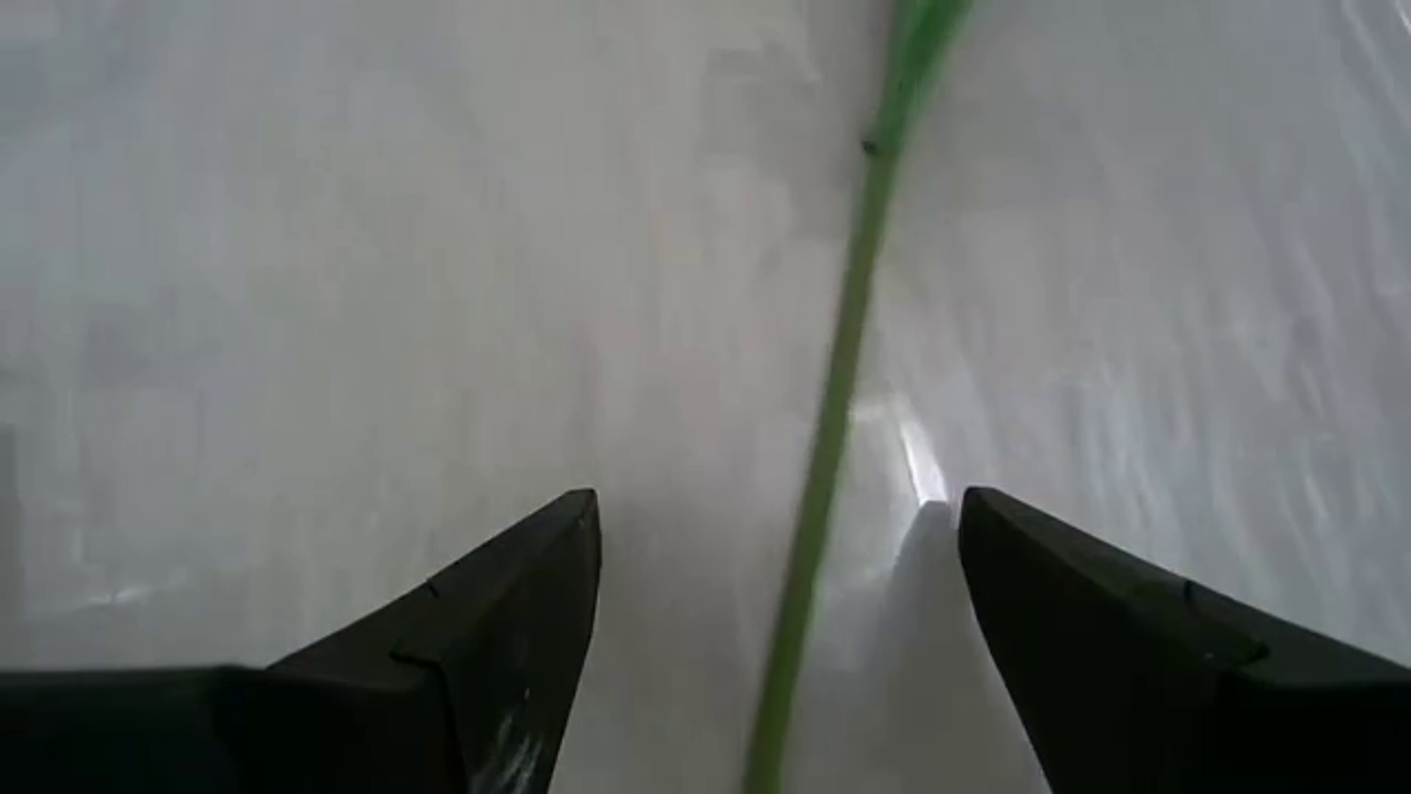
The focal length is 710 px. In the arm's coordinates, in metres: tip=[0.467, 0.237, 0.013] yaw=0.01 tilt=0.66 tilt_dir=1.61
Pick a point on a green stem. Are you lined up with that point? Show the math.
Green stem: at (838, 442)
Going straight down, the gripper lands at: (779, 529)
Offset right in the image ≈ 0.010 m
Offset up in the image ≈ 0.015 m
Image right, in the arm's axes = (cos(yaw), sin(yaw)) = (cos(0.01), sin(0.01)) = (1.000, 0.010)
Image up, in the arm's axes = (-sin(yaw), cos(yaw)) = (-0.010, 1.000)
Move = offset right × image right + offset up × image up = 0.010 × (1.000, 0.010) + 0.015 × (-0.010, 1.000) = (0.010, 0.015) m
New position = tip + move = (0.467, 0.237) + (0.010, 0.015) = (0.477, 0.252) m
Length of the move = √(0.010² + 0.015²) = 0.018 m
Lined up (within 0.02 m)? 0.018 < 0.02, so yes
